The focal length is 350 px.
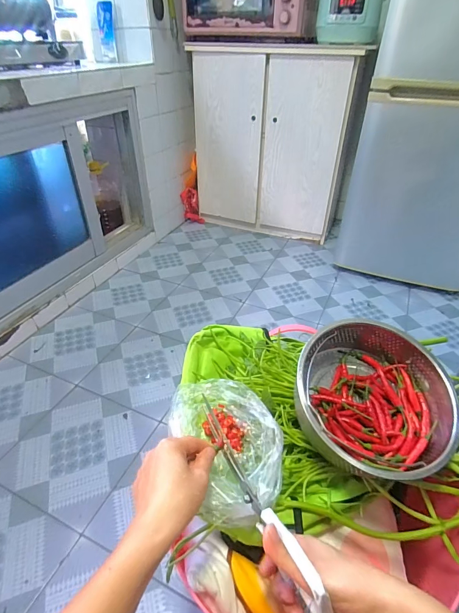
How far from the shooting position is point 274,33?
130.1 centimetres

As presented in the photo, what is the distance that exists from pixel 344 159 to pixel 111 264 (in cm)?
121.0

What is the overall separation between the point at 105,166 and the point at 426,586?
157.7cm

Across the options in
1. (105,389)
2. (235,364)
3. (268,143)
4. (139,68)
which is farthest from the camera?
(268,143)

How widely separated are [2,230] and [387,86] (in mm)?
1299

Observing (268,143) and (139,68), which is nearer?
(139,68)

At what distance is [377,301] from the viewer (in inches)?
52.73

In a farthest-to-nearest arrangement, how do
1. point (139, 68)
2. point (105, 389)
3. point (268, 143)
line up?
point (268, 143) > point (139, 68) > point (105, 389)

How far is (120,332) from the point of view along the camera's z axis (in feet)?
3.900

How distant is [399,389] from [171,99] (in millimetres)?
1489

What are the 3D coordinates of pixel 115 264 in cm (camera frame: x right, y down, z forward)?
(-48.0, -17.5, 146.1)

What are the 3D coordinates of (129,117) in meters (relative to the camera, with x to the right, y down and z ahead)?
(-0.386, -0.730, 1.347)

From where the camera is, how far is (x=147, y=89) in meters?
1.370

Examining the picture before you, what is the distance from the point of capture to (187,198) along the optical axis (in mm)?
1792

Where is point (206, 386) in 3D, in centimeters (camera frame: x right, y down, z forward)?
(-3.2, 11.1, 48.4)

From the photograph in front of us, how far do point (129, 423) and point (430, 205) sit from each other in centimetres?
123.6

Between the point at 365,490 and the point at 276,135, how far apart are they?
1.417m

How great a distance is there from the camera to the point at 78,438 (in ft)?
2.894

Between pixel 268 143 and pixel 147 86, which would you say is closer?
pixel 147 86

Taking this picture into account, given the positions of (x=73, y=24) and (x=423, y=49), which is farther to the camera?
(x=73, y=24)

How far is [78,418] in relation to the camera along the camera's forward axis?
0.925 meters

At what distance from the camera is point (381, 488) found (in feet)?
1.471

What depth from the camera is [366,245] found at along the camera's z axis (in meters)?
1.434
